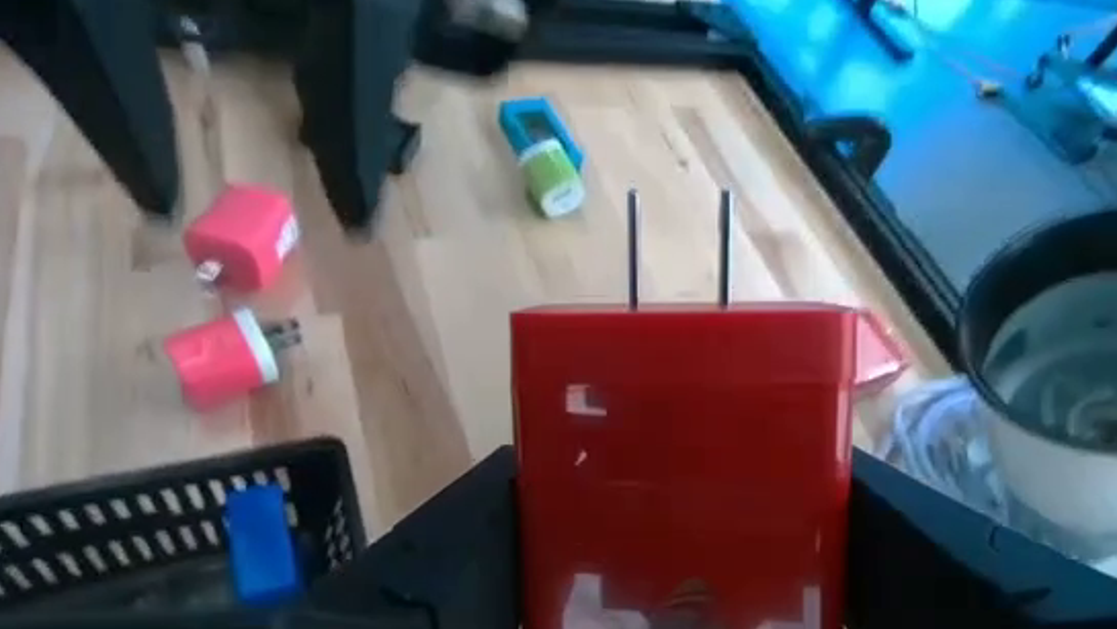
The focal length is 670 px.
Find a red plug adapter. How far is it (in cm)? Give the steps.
Position in the image: (685, 398)
Endpoints: (517, 444), (849, 455)
Size in the image = sqrt((849 - 517)**2 + (455 - 444)**2) = 332 px
Physical size ~ 4.2 cm
Distance = focal length * physical size / size in the image = 670 * 4.2 / 332 = 8.5 cm
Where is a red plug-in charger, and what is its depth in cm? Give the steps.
Position in the image: (222, 351)
Endpoints: (224, 318), (252, 388)
Size in the image = sqrt((252 - 224)**2 + (388 - 318)**2) = 75 px
Physical size ~ 3.1 cm
Distance = focal length * physical size / size in the image = 670 * 3.1 / 75 = 27.7 cm
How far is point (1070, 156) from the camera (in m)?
2.564
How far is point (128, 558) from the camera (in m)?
0.231
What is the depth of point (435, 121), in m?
0.427
